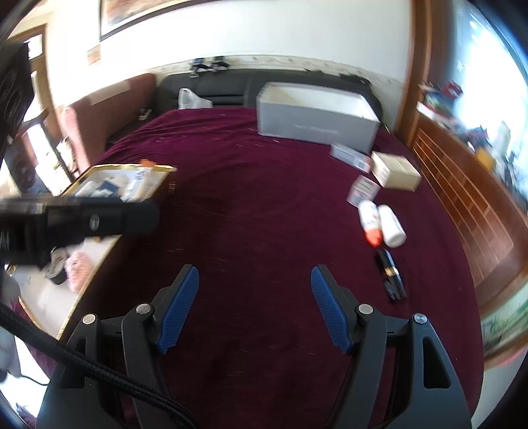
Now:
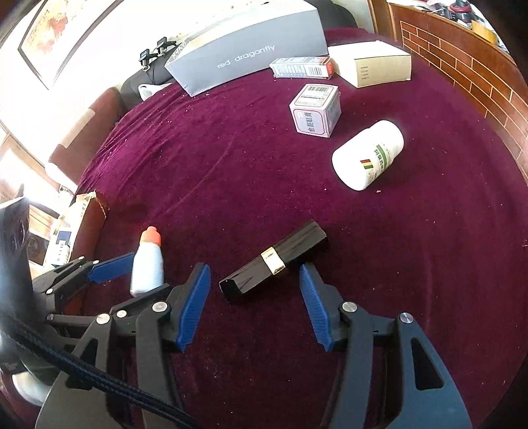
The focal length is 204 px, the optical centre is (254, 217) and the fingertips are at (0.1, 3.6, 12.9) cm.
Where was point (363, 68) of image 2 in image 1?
[391, 177]
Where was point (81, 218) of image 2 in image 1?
[155, 185]
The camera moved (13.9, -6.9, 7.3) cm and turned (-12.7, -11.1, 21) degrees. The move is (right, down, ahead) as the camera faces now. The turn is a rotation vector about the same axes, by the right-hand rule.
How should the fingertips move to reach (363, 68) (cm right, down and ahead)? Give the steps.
Same point in image 1: (391, 177)
Lens distortion: too large to triangulate
Depth by eye: about 17.0 cm
Right of the camera: about 13.3 cm
Down from the camera: about -18.0 cm
Offset = (right, down, depth) - fingertips = (13.3, -18.0, 17.0) - (0.1, 3.6, 12.9) = (13.2, -21.6, 4.1) cm
Between the fingers? no
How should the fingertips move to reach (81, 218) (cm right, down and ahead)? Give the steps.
Same point in image 1: (155, 185)
Lens distortion: too large to triangulate
Depth by eye: about 21.8 cm
Right of the camera: about -25.2 cm
Down from the camera: about 0.2 cm
Offset = (right, down, depth) - fingertips = (-25.2, 0.2, 21.8) - (0.1, 3.6, 12.9) = (-25.3, -3.4, 8.9) cm
Between the fingers? no
